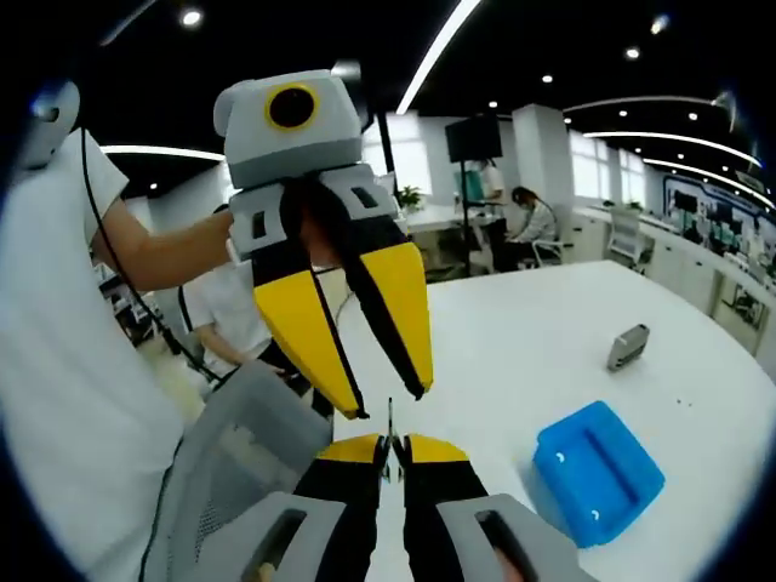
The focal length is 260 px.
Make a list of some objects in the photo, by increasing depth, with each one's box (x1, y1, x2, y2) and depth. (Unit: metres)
- black monitor: [445, 115, 502, 162], 1.464 m
- office chair: [531, 205, 574, 268], 1.930 m
- office chair: [469, 224, 495, 274], 2.320 m
- white cabinet: [570, 215, 609, 262], 2.375 m
- green potted plant: [398, 186, 422, 212], 3.001 m

